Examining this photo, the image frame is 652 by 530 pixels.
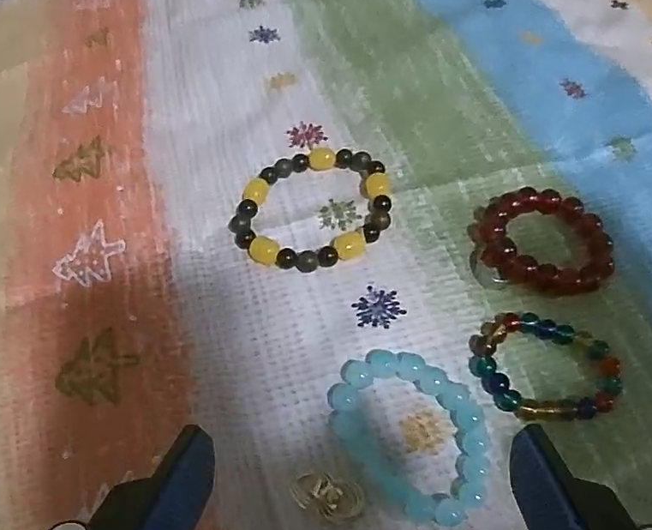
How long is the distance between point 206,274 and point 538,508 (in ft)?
0.620

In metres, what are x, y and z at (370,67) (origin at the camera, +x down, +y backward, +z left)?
(-0.133, -0.337, -0.028)

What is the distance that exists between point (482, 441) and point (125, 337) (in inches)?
6.42

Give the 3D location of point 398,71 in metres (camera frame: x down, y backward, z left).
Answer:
(-0.130, -0.333, -0.047)

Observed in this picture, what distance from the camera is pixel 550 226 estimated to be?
10.25 inches

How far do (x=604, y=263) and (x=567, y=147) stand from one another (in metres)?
0.086

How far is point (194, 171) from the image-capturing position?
282 mm

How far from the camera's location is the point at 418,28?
364 mm

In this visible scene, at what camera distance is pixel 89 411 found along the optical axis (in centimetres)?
20.6

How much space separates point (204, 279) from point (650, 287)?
228 millimetres

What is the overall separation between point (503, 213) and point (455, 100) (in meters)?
0.095

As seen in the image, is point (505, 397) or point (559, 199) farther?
point (559, 199)

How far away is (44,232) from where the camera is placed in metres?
0.263

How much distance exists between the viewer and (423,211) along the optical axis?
0.267 m

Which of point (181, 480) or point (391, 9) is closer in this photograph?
point (181, 480)

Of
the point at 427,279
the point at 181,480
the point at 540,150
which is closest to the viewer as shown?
the point at 181,480

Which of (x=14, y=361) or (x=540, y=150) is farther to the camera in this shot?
(x=540, y=150)

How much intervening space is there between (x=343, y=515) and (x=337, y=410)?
0.143ft

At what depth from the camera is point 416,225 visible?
261 mm

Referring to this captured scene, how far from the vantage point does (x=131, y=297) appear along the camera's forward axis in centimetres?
23.9

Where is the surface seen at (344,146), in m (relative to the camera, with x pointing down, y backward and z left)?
(-0.067, -0.293, -0.010)

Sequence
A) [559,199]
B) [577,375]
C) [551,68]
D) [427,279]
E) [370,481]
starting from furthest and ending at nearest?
1. [551,68]
2. [559,199]
3. [427,279]
4. [577,375]
5. [370,481]

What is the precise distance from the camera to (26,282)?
0.802 feet
